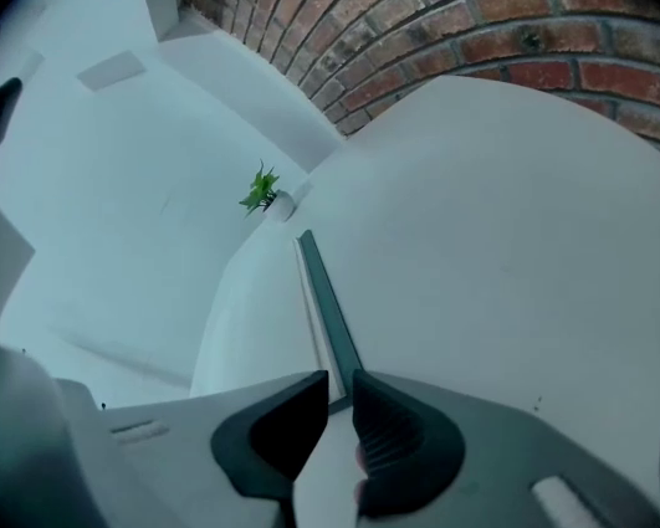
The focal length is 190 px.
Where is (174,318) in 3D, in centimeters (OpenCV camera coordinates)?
(-68.2, 22.7, 67.0)

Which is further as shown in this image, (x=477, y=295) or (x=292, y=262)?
(x=292, y=262)

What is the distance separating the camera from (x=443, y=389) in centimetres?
7.2

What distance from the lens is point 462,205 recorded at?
11.2cm

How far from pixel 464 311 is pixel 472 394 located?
0.140 ft

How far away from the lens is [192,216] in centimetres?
60.6

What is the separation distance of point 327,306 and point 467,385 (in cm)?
11.5

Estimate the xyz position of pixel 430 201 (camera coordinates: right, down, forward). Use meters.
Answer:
(0.079, -0.050, 0.134)

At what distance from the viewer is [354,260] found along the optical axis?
0.163m

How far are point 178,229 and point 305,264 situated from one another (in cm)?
67.3

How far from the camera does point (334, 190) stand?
264 millimetres

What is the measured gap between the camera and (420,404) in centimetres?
5.8

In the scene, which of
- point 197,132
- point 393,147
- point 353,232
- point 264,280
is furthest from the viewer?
point 197,132

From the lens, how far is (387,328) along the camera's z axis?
11.1 centimetres

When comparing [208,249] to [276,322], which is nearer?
[276,322]

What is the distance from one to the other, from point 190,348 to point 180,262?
0.432 m

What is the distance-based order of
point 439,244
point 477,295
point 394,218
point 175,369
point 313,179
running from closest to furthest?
point 477,295, point 439,244, point 394,218, point 313,179, point 175,369

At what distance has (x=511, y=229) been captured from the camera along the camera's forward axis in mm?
82

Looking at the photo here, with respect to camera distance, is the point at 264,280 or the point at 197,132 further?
the point at 197,132

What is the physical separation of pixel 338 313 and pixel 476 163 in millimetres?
167

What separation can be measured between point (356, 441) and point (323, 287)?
12.4 cm

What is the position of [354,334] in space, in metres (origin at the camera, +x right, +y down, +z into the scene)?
(0.017, 0.050, 0.125)

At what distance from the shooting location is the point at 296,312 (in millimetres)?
182
